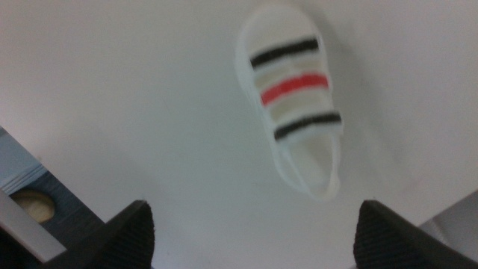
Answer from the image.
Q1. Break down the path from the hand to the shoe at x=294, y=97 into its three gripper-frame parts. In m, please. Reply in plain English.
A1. Should be 0.025 m to the right, 0.026 m up and 0.085 m forward.

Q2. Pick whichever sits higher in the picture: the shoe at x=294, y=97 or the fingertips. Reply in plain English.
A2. In the picture, the shoe at x=294, y=97 appears higher than the fingertips.

